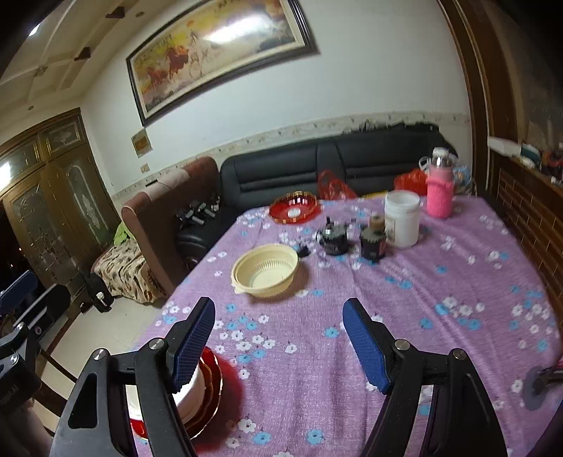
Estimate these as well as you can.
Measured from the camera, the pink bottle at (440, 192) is 44 centimetres away.
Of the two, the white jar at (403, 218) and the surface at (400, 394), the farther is the white jar at (403, 218).
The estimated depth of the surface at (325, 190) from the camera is 103 centimetres.
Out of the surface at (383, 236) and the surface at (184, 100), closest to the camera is the surface at (383, 236).
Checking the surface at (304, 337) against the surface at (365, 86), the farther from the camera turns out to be the surface at (365, 86).
